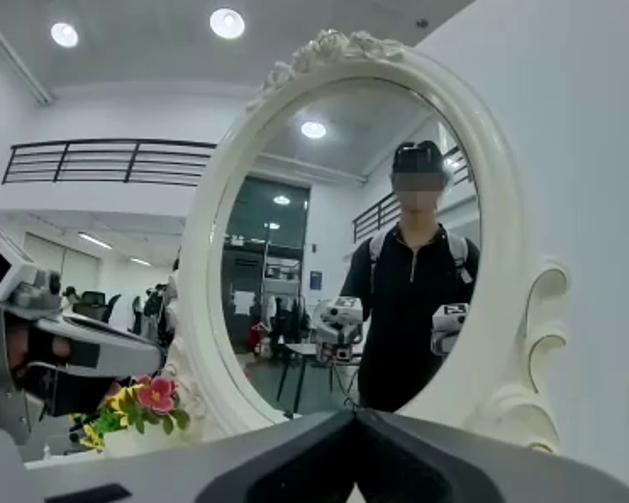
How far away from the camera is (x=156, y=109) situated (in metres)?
3.888

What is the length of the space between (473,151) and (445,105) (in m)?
0.085

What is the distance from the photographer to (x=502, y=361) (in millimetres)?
179

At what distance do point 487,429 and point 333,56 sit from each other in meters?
0.564

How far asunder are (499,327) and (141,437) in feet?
1.741

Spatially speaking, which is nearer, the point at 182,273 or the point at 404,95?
the point at 404,95

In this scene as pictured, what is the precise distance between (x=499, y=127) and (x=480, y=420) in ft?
1.016

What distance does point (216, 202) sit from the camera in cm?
49.4

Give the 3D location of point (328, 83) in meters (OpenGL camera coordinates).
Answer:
(0.017, 0.303, -0.431)

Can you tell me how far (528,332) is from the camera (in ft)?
0.571

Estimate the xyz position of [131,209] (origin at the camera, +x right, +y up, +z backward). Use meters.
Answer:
(-2.623, 0.656, -3.404)

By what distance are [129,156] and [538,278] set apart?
15.263 feet

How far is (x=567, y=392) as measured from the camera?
0.481 feet

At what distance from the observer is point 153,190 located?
3570 mm

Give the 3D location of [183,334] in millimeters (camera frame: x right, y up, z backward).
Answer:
(-232, -139, -419)

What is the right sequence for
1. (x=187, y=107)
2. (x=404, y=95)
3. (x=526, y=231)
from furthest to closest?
(x=187, y=107), (x=404, y=95), (x=526, y=231)

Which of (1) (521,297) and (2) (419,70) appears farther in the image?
(2) (419,70)

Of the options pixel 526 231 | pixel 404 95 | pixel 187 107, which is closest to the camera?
pixel 526 231

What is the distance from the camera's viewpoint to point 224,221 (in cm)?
50.3

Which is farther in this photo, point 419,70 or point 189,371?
point 189,371

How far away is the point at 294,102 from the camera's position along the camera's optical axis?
18.21 inches

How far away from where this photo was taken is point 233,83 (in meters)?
4.353

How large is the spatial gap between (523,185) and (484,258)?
86mm
